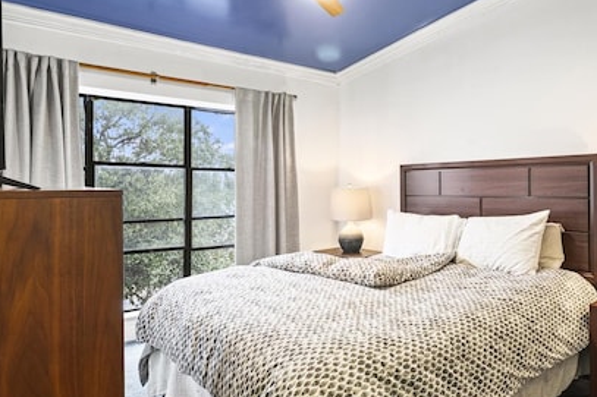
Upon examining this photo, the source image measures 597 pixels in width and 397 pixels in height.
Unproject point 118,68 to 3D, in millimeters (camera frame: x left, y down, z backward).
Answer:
(1428, -1052, -3625)

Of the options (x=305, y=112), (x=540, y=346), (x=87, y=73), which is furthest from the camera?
(x=305, y=112)

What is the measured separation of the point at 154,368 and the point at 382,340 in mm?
1560

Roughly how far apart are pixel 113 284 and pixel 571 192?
2723mm

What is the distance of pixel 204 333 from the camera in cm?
190

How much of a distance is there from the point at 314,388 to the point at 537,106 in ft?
8.57

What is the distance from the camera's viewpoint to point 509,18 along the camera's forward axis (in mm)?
3071

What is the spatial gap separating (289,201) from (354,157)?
2.85 ft

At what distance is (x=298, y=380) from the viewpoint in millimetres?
1351

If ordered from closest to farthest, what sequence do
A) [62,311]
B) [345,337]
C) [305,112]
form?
[62,311] → [345,337] → [305,112]

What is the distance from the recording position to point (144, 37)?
12.1 ft

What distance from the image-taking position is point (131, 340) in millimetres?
3861

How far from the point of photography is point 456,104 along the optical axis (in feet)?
11.4

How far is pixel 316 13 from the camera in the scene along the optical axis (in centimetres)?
334

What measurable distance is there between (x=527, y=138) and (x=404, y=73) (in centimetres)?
141

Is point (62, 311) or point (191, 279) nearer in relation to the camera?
point (62, 311)

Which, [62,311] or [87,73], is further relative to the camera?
[87,73]

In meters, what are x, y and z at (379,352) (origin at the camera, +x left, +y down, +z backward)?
(-0.28, 0.52, -1.46)

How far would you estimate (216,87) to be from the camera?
4.06 meters

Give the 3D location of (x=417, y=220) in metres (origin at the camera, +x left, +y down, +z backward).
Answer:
(-0.95, 0.17, -3.35)

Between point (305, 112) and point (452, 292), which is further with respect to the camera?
point (305, 112)

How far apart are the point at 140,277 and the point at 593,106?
3851mm

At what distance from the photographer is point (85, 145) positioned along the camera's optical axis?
12.4 ft
